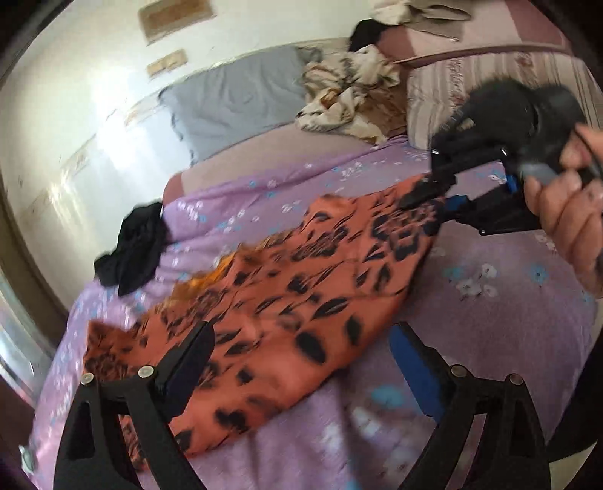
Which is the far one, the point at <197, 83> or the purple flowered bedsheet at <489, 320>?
point at <197, 83>

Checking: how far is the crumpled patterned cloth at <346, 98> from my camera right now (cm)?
66.6

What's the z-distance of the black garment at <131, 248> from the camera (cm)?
49.1

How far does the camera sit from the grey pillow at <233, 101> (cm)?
67.8

